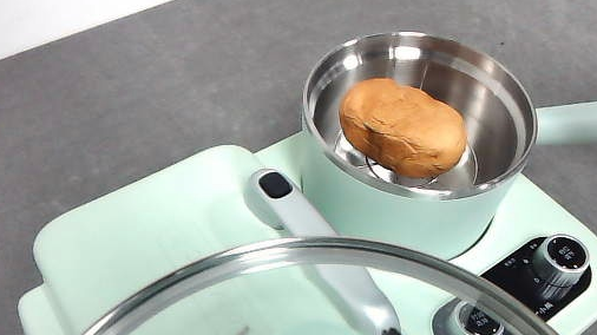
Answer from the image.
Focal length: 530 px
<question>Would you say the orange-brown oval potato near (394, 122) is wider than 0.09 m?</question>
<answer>no</answer>
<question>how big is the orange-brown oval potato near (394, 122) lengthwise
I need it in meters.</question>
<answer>0.092 m</answer>
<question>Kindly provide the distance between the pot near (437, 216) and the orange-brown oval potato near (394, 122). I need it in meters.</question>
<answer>0.074 m</answer>
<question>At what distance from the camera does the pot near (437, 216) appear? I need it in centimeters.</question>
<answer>33.7 cm</answer>
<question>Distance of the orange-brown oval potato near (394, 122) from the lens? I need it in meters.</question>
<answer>0.365 m</answer>
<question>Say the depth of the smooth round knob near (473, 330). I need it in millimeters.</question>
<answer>335 mm</answer>
